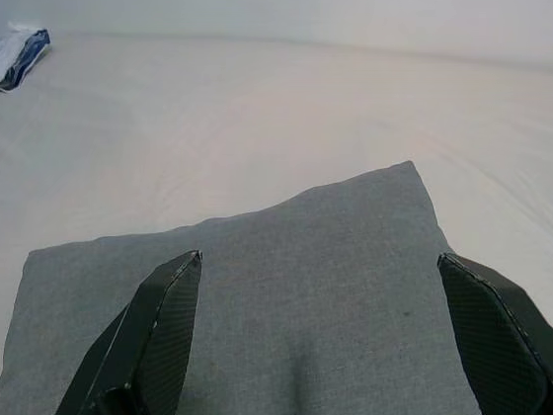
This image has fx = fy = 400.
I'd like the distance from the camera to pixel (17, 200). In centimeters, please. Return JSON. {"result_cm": 54.1}
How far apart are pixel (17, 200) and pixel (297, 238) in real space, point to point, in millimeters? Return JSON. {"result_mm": 422}
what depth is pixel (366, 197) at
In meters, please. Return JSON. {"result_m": 0.358}
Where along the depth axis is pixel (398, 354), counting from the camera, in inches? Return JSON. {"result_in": 10.1}
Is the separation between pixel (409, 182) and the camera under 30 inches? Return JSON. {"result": true}
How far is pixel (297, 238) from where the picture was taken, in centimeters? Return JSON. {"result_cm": 31.8}
